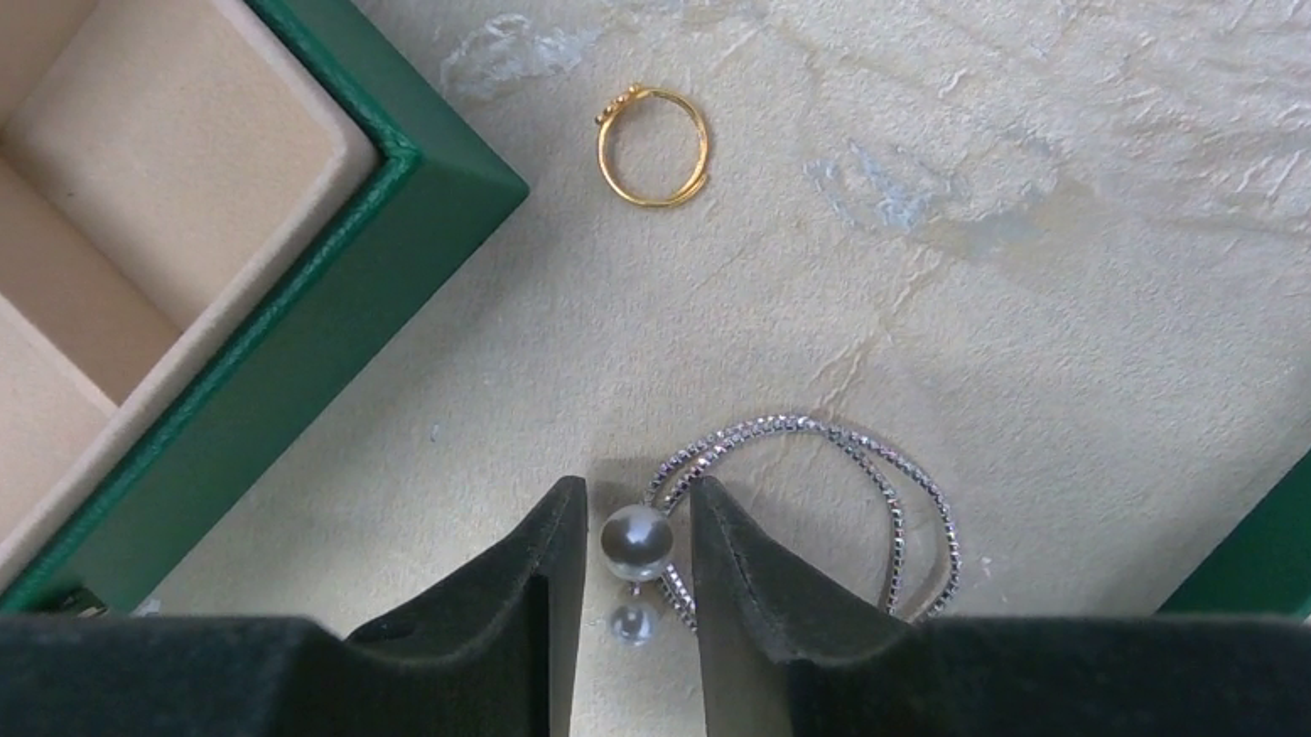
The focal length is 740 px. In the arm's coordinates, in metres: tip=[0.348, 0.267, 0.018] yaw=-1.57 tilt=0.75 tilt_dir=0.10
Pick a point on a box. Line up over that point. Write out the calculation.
Box: at (230, 186)
Where the gripper would land: (640, 482)
Error right in the picture ≈ -0.082 m
Error up in the picture ≈ 0.061 m
Picture right, in the arm's axes = (cos(yaw), sin(yaw)) = (cos(-1.57), sin(-1.57)) = (0.001, -1.000)
Picture up, in the arm's axes = (-sin(yaw), cos(yaw)) = (1.000, 0.001)
Move = error right × picture right + error up × picture up = -0.082 × (0.001, -1.000) + 0.061 × (1.000, 0.001) = (0.061, 0.082) m
Target = tip + move = (0.348, 0.267) + (0.061, 0.082) = (0.409, 0.349) m
Distance to move = √(0.061² + 0.082²) = 0.102 m
Already lined up (within 0.02 m)? 0.102 ≥ 0.02, so no
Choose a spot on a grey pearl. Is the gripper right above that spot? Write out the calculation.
Grey pearl: at (638, 540)
Where the gripper would land: (640, 482)
Error right in the picture ≈ 0.000 m
Error up in the picture ≈ -0.010 m
Picture right, in the arm's axes = (cos(yaw), sin(yaw)) = (cos(-1.57), sin(-1.57)) = (0.001, -1.000)
Picture up, in the arm's axes = (-sin(yaw), cos(yaw)) = (1.000, 0.001)
Move = error right × picture right + error up × picture up = 0.000 × (0.001, -1.000) + (-0.010) × (1.000, 0.001) = (-0.010, 0.000) m
Target = tip + move = (0.348, 0.267) + (-0.010, 0.000) = (0.338, 0.267) m
Distance to move = √((-0.010)² + 0.000²) = 0.010 m
Lined up (within 0.02 m)? 0.010 < 0.02, so yes
